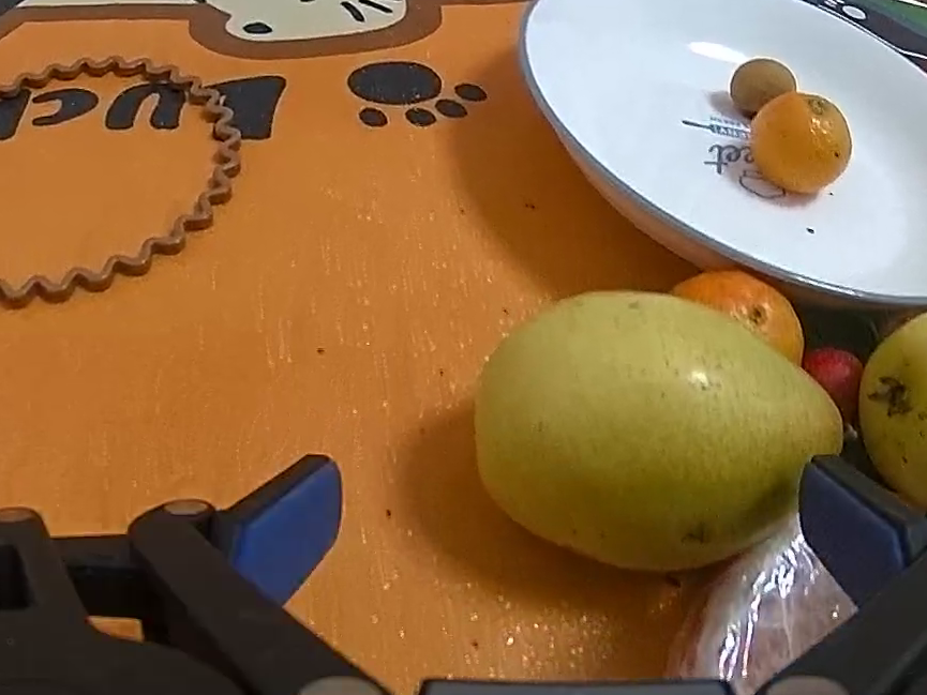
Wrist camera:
The span of the large yellow pear at (649, 434) from edge to edge is 7.0 cm.
In this image, the depth of the plate at (632, 57) is roughly 32.6 cm.
In this photo, of the large yellow pear at (649, 434) and the small orange at (769, 303), the one closer to the camera is the large yellow pear.
